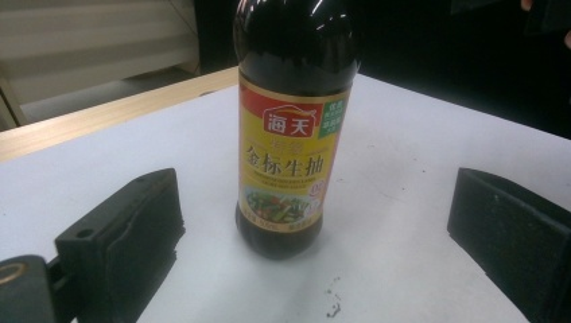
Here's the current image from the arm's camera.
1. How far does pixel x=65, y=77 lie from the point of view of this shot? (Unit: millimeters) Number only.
1229
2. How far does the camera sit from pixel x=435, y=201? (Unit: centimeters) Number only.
29
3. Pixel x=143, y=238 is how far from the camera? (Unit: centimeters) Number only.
7
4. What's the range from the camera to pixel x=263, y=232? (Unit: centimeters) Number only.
19
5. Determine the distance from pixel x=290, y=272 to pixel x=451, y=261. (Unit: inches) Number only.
5
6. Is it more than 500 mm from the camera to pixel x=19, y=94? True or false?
true
